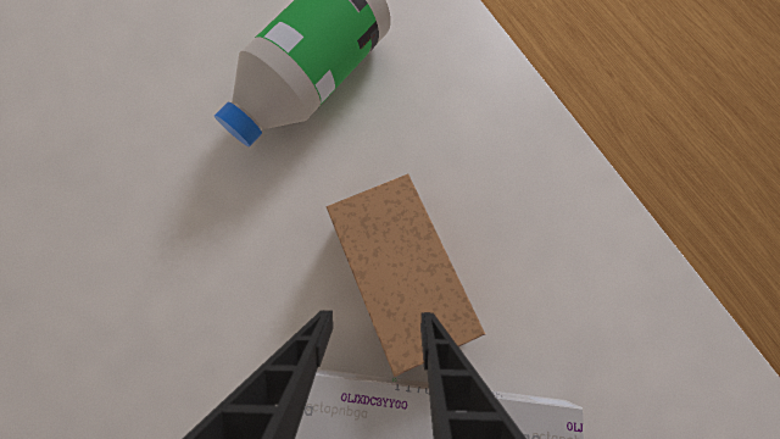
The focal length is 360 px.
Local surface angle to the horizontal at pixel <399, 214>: 0°
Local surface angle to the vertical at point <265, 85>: 50°
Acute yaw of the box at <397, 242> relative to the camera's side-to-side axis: 67°
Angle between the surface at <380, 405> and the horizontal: 0°
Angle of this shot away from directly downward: 16°
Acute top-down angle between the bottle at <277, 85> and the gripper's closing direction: 54°
